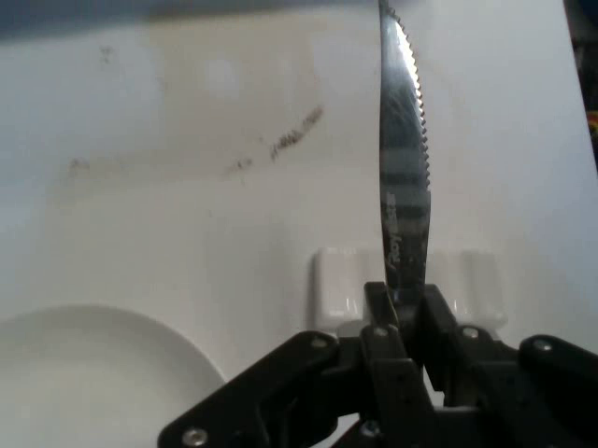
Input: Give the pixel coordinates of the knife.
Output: (405, 176)
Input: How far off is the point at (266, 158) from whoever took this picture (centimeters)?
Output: 34.9 cm
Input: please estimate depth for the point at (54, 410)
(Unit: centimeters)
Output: 29.4 cm
